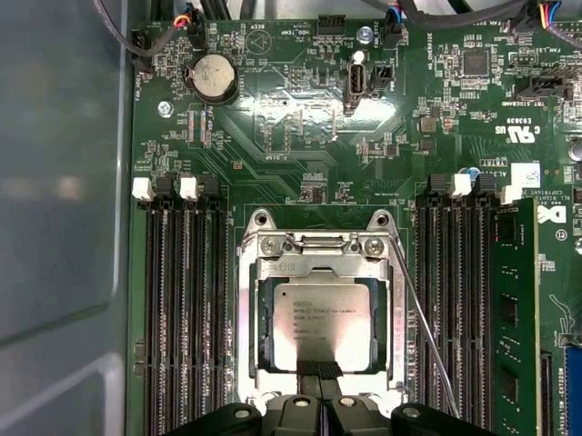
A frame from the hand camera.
Is pixel x=19, y=412 nearer the camera than the cpu cover at x=396, y=317 is? True or false?
true

What's the distance from my viewpoint to the coin battery at x=211, y=77? Give it in millimeters.
165mm

I'm wondering how far the coin battery at x=211, y=77 is from pixel x=413, y=341. Give it in millimeters.
152mm

Which one is closer to the lens, pixel x=81, y=304 or pixel x=426, y=363, in this image?
pixel x=81, y=304

What is the distance between the camera and pixel x=285, y=265? Give it in millimeters.
160mm

Measure pixel x=19, y=412 to the cpu cover at x=396, y=317, straight line. Give it in millimeters.
142mm

